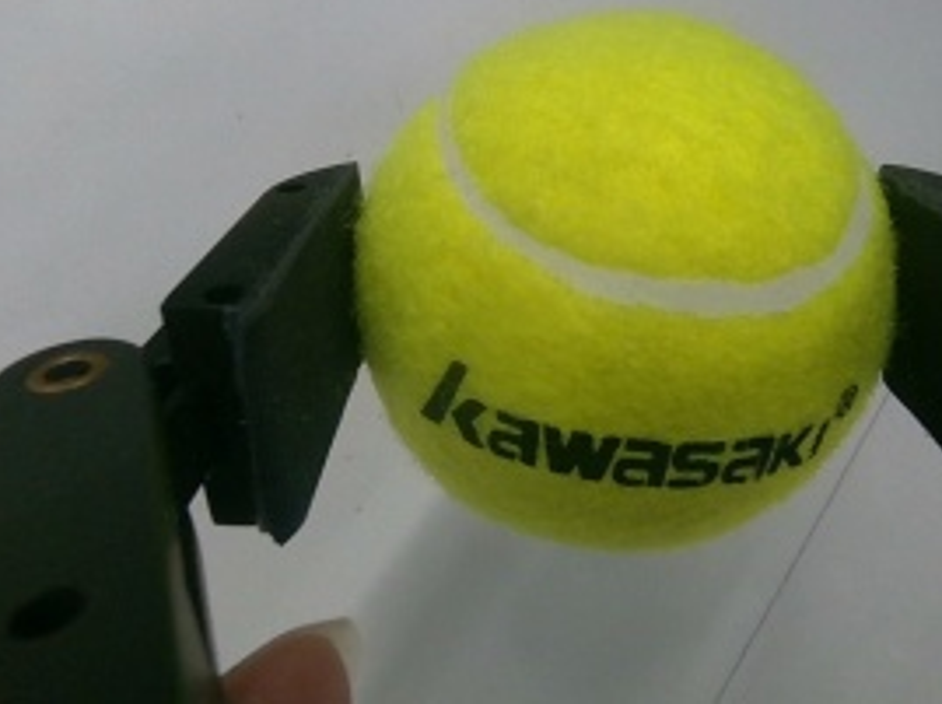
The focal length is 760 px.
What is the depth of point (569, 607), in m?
0.174
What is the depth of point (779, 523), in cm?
18.8
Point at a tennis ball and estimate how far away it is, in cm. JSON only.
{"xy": [625, 232], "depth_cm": 8.3}
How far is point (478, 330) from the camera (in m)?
0.084
